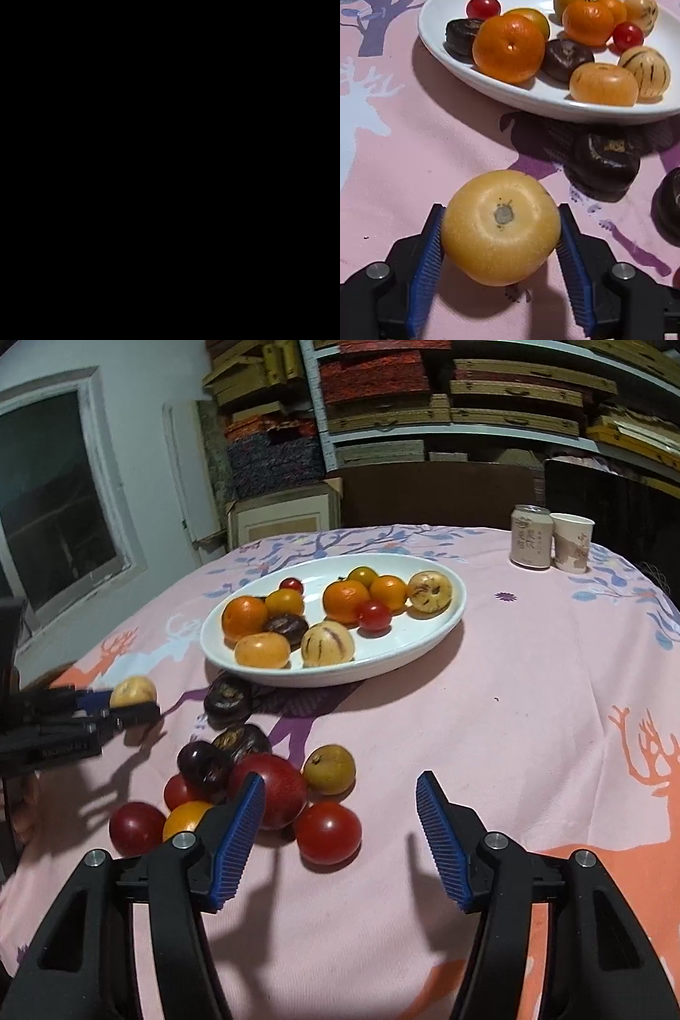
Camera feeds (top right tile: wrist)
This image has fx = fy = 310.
the round yellow fruit near column 501, row 226_width:
4.1cm
